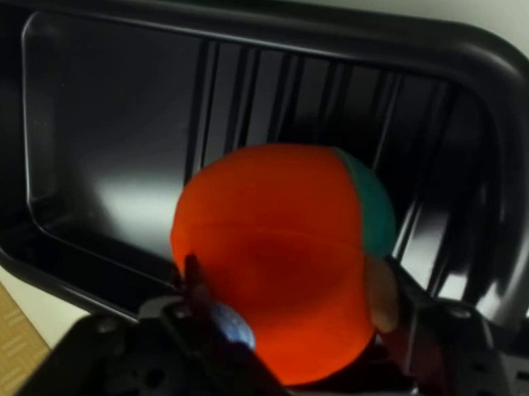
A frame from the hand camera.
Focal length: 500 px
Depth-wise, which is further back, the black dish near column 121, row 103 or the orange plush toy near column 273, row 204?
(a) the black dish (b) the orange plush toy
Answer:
(a) the black dish
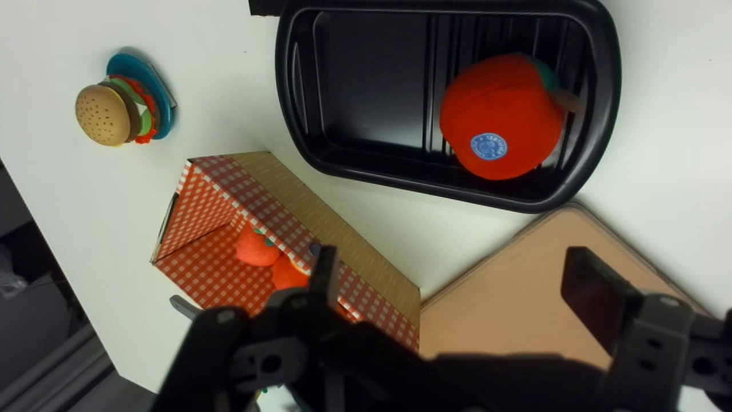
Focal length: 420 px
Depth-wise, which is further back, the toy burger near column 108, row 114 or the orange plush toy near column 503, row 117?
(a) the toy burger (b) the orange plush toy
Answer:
(a) the toy burger
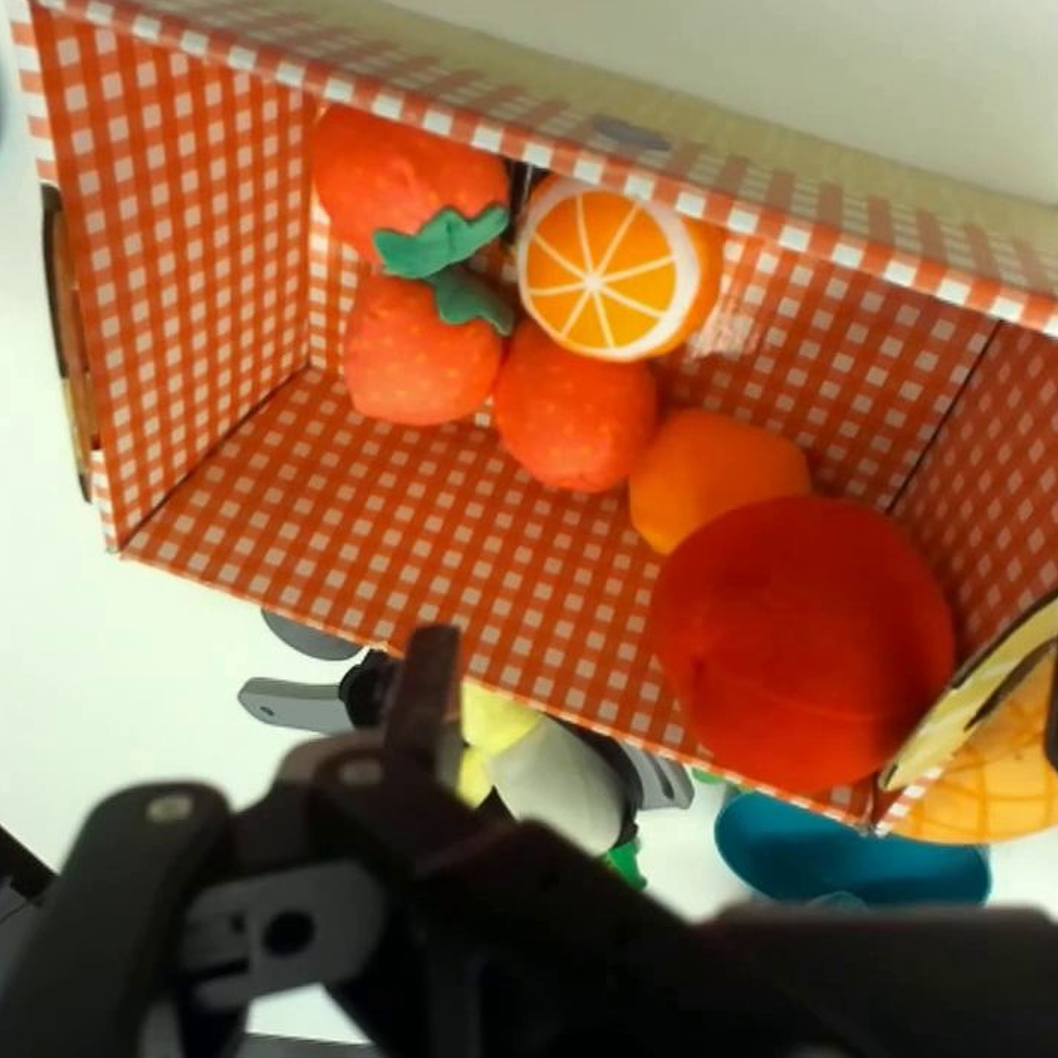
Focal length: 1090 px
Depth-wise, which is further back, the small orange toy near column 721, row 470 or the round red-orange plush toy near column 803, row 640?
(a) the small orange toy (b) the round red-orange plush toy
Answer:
(a) the small orange toy
